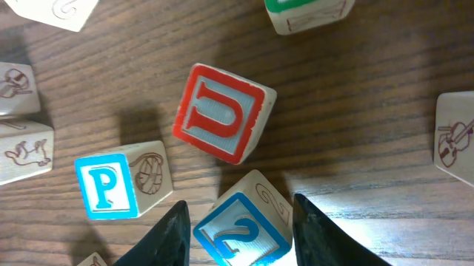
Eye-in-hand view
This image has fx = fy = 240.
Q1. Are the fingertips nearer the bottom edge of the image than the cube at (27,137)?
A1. Yes

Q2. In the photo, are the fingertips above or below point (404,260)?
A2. Above

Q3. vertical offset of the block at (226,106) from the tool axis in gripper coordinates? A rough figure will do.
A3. Up by 4cm

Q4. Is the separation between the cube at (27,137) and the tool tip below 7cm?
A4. No

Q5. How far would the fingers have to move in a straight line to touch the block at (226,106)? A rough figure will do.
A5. Approx. 5cm

